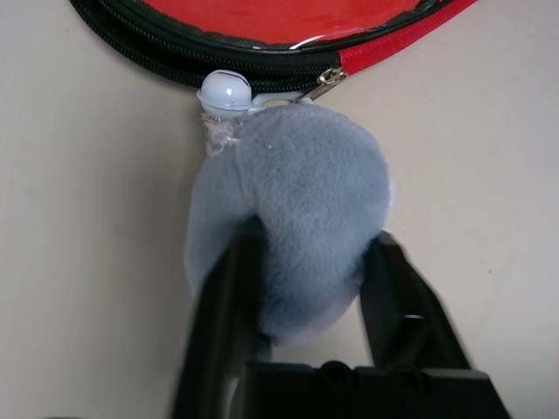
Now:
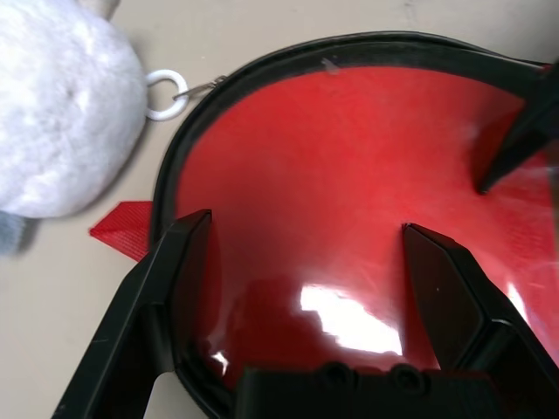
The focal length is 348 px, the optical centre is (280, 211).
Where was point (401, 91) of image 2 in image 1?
out of view
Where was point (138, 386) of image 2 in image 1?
on the gripper
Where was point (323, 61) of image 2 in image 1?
out of view
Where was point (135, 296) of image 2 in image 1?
on the gripper
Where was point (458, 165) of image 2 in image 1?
out of view
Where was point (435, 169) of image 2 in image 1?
out of view
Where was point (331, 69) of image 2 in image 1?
out of view
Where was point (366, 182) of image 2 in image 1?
out of view
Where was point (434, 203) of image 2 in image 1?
out of view
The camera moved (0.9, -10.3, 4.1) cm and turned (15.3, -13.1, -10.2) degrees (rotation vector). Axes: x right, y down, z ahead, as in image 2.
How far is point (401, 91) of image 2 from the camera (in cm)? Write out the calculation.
Match in image 1: out of view, so can't triangulate
Depth by eye ≈ 17.0 cm
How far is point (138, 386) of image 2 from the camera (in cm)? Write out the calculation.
Match in image 1: it moves with the camera, so can't triangulate
Depth by eye ≈ 7.6 cm
